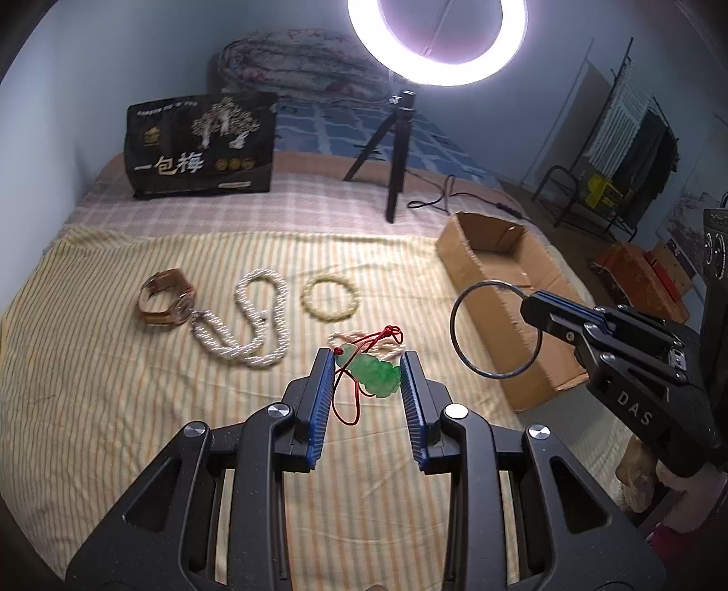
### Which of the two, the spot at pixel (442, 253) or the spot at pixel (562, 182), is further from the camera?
the spot at pixel (562, 182)

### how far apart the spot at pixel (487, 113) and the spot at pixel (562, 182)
2.9 ft

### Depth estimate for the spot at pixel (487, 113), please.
4.8 ft

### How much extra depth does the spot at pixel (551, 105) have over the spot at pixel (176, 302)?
3.8 ft

